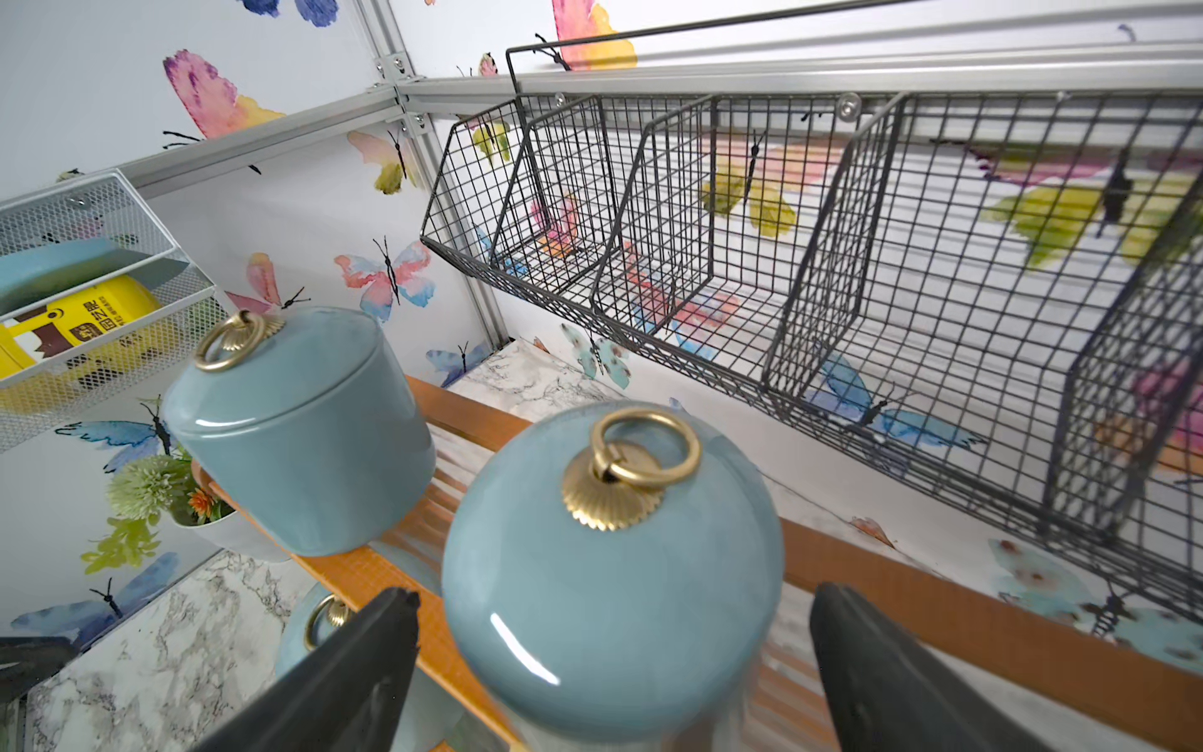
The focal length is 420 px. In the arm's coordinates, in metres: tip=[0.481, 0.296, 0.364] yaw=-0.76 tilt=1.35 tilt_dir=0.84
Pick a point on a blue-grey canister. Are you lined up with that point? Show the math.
Blue-grey canister: at (290, 408)
Going straight down, the gripper lands at: (607, 613)
Gap right in the picture ~ -0.107 m
Gap up in the picture ~ 0.062 m
Picture right, in the arm's axes = (cos(yaw), sin(yaw)) = (cos(-0.76), sin(-0.76)) = (0.725, -0.689)
Picture up, in the arm's axes = (-sin(yaw), cos(yaw)) = (0.689, 0.725)
Move = gap right * picture right + gap up * picture up = -0.107 * (0.725, -0.689) + 0.062 * (0.689, 0.725) = (-0.035, 0.119) m
New position = tip + move = (0.481, 0.296) + (-0.035, 0.119) = (0.446, 0.415) m
Length of the move = sqrt((-0.035)**2 + 0.119**2) = 0.124 m
Lined up (within 0.02 m)? 0.124 >= 0.02, so no
